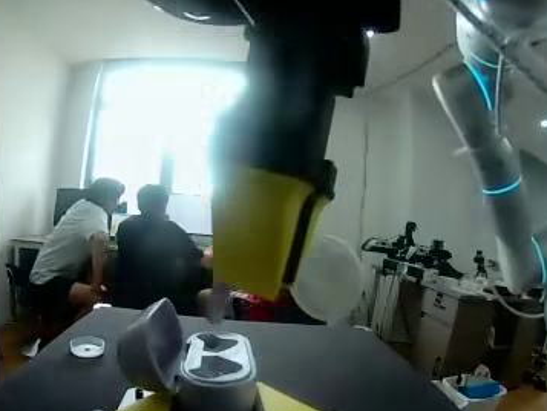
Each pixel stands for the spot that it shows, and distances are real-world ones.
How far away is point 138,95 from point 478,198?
10.900 ft

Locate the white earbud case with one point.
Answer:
(216, 367)

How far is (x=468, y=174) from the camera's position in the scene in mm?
2583

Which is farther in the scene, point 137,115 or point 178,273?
point 137,115

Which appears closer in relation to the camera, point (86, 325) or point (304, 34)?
point (304, 34)

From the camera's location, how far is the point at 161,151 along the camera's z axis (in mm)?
2895

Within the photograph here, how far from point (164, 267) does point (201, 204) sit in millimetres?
1280

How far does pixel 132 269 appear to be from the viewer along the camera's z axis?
5.170 feet

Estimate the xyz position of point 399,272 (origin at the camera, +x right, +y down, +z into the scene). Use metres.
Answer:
(0.924, 0.441, 2.185)

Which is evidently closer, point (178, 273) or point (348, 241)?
point (178, 273)

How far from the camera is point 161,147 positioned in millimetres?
2894

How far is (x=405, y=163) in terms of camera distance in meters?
2.911

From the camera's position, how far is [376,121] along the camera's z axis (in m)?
3.159

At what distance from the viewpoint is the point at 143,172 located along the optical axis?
2851 mm

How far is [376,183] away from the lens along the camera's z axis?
3.074m

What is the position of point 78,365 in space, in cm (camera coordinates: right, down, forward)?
(-28.5, 23.2, 37.0)

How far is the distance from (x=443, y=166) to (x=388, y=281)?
125.3cm

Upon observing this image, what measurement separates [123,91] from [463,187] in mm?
3336
